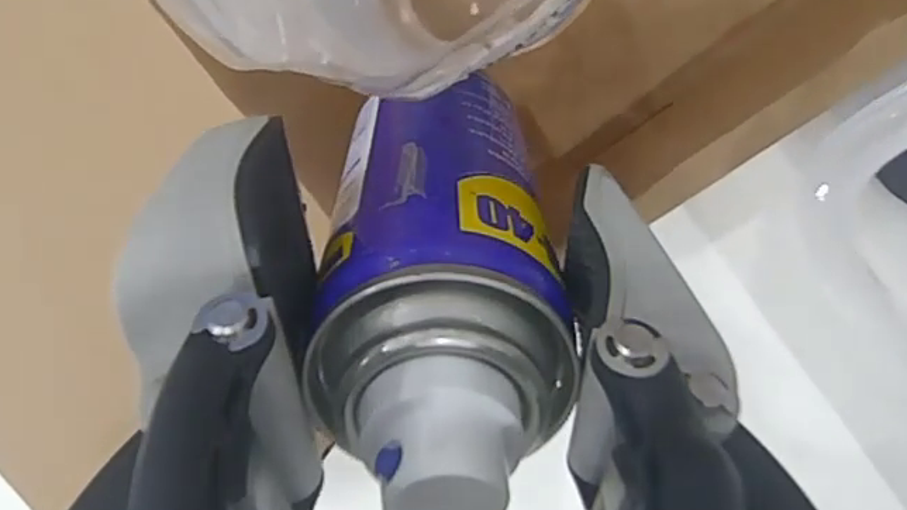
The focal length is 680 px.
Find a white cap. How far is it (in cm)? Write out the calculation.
Pixel: (444, 440)
Edges: (374, 474), (520, 417)
Size in the image = √((520 − 374)² + (474 − 417)²) = 157 px
Physical size ≈ 2.2 cm
Depth = focal length × physical size / size in the image = 680 × 2.2 / 157 = 9.5 cm
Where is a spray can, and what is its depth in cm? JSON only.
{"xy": [438, 367], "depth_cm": 9.9}
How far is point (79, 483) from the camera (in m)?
0.30
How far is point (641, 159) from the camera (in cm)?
17.3
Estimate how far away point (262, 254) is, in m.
0.11
